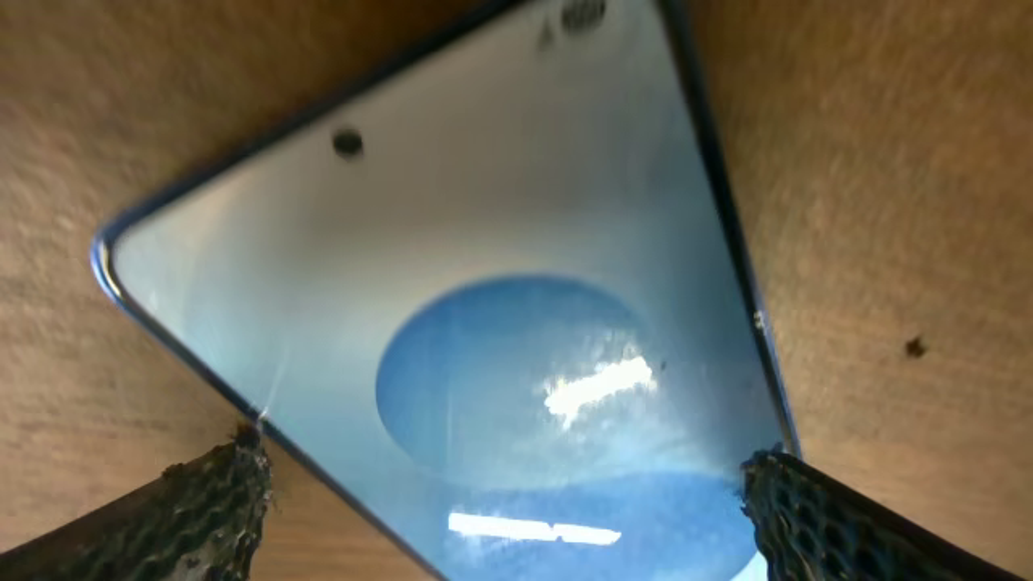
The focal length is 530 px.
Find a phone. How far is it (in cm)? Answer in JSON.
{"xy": [446, 280], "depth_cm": 8.0}
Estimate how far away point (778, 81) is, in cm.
6.7
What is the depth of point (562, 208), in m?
0.07
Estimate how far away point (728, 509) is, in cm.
11.4
